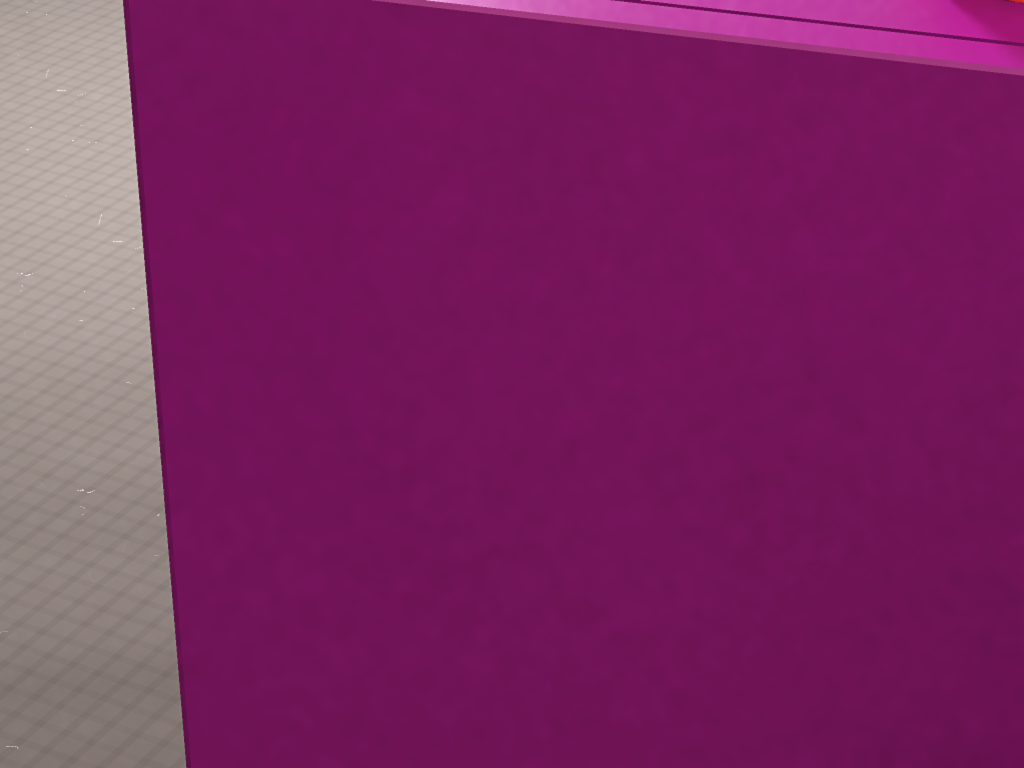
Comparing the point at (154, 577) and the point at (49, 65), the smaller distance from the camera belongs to the point at (154, 577).
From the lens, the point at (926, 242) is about 47.6 cm away.
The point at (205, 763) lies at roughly 60.9 cm from the camera.
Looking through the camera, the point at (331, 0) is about 49.2 cm away.
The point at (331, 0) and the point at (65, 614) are 70.7 cm apart.
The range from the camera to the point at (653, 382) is 51.2 cm.
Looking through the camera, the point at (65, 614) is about 114.7 cm away.
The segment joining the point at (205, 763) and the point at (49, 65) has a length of 125.0 cm.
